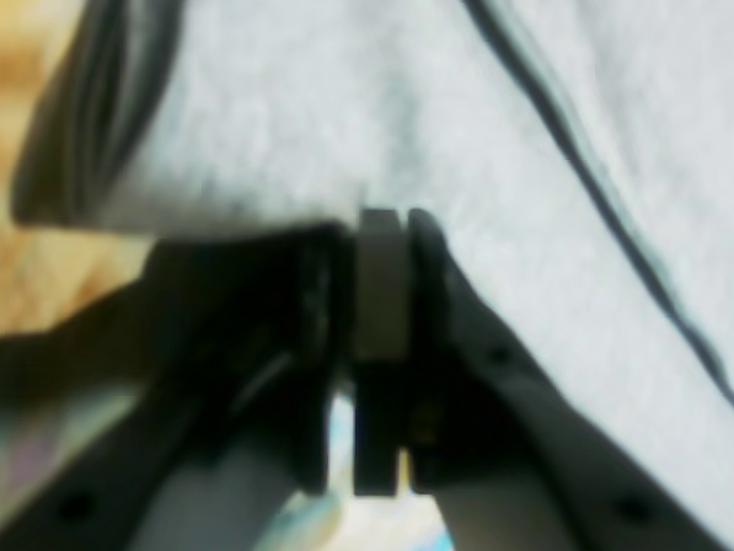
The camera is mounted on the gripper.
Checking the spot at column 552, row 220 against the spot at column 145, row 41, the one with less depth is the spot at column 145, row 41.
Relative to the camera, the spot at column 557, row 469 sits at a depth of 7 cm.
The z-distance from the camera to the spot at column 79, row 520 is 6 cm.
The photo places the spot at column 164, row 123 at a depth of 10 cm.
